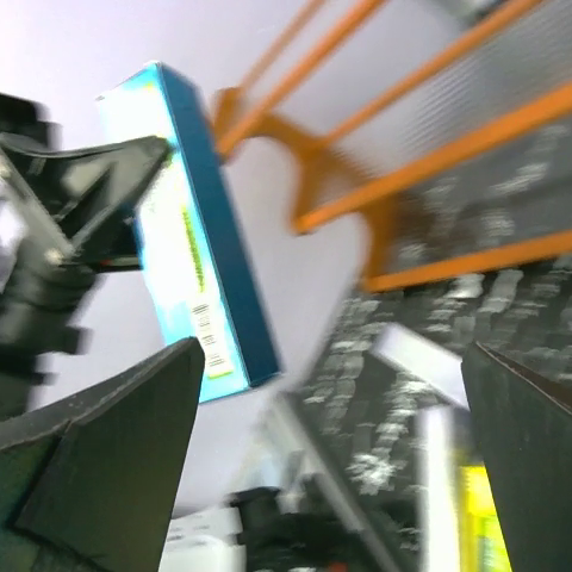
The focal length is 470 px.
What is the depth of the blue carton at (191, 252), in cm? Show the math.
Real size ≈ 18.6 cm
Endpoints: (138, 73), (233, 393)
Size in pixels = √((233 − 138)² + (393 − 73)²) = 334 px
Distance from the camera = focal length × real size / size in pixels = 470 × 18.6 / 334 = 26.2 cm
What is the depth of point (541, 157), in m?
0.531
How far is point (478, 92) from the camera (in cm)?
63.4
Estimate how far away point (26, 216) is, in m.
0.282
